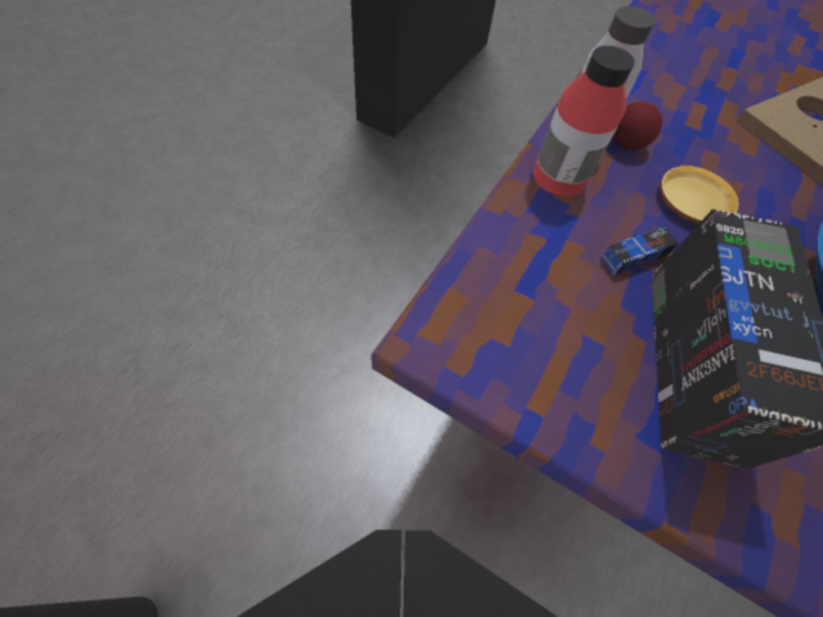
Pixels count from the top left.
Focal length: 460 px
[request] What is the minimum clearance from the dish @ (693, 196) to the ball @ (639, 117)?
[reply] 32 millimetres
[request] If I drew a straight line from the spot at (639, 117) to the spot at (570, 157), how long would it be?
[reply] 97 millimetres
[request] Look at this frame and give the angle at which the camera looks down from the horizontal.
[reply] 59 degrees
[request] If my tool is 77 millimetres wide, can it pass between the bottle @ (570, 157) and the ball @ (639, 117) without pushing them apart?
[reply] no
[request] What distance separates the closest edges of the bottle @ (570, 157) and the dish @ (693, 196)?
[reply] 63 millimetres
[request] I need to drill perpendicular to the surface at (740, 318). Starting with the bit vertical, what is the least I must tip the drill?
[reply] 0 degrees
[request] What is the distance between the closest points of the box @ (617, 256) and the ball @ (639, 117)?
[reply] 97 millimetres
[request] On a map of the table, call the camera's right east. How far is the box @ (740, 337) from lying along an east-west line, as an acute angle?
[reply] 77 degrees
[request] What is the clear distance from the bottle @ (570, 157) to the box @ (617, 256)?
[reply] 67 millimetres
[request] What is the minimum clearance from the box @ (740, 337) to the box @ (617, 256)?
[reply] 11 millimetres
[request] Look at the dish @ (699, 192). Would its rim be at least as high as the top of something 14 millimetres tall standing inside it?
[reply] no
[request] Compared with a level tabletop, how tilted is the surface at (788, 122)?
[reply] 0 degrees
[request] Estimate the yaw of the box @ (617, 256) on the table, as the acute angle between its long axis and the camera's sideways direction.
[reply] 24 degrees
